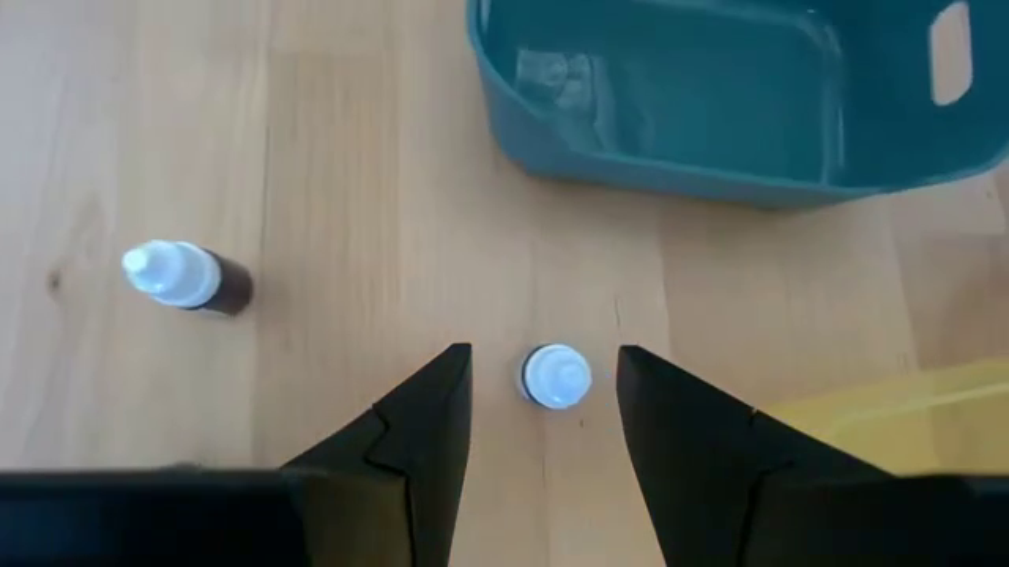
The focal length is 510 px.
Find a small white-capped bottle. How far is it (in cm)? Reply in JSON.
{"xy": [186, 277], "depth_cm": 13.6}
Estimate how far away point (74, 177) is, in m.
0.174
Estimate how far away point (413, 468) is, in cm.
6.1
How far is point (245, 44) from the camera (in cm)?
18.7
